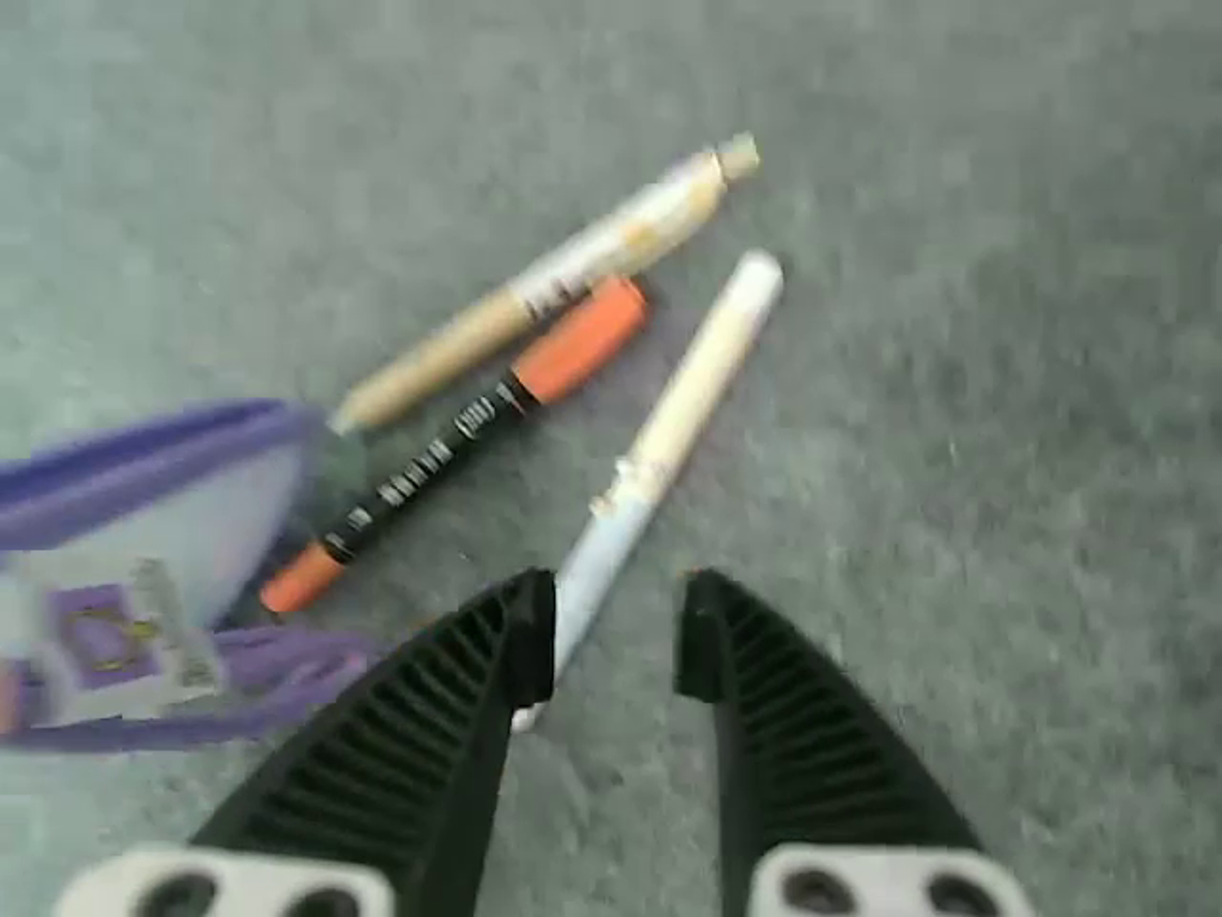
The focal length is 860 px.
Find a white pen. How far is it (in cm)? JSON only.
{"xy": [669, 430], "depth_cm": 23.5}
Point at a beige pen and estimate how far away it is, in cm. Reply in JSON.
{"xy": [554, 277], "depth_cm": 24.9}
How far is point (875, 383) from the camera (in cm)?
22.2
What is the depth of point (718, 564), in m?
0.231
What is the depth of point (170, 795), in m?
0.279
